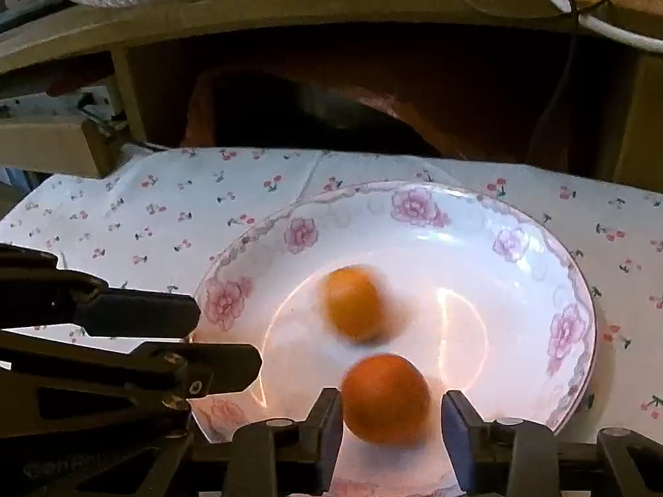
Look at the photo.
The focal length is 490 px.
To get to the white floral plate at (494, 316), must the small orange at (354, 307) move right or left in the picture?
right
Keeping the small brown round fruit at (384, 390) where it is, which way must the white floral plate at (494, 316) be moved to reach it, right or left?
left
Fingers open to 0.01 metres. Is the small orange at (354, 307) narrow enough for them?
no
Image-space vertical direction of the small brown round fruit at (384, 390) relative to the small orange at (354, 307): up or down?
down
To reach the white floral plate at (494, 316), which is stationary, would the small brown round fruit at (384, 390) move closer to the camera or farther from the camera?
farther
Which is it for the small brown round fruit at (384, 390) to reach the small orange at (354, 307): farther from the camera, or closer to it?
farther
